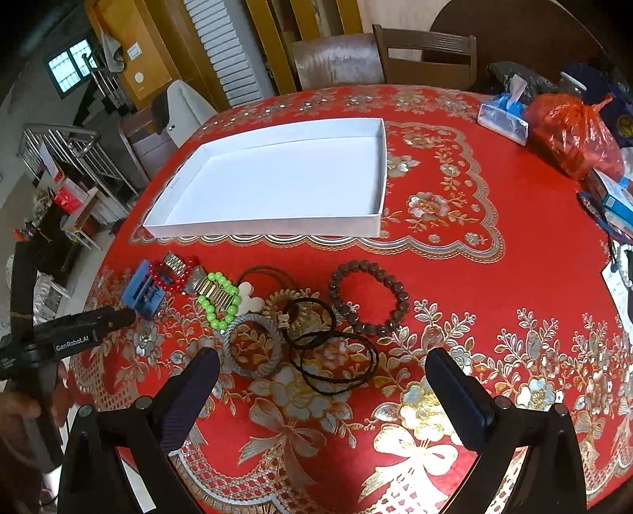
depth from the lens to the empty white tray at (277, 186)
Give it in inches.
11.8 inches
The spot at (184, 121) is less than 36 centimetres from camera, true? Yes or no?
No
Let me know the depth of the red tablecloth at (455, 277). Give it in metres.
0.197 metres
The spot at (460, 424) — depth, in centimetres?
6.8 centimetres
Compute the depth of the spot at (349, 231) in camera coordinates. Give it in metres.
0.233 metres
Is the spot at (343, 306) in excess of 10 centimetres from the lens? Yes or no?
Yes
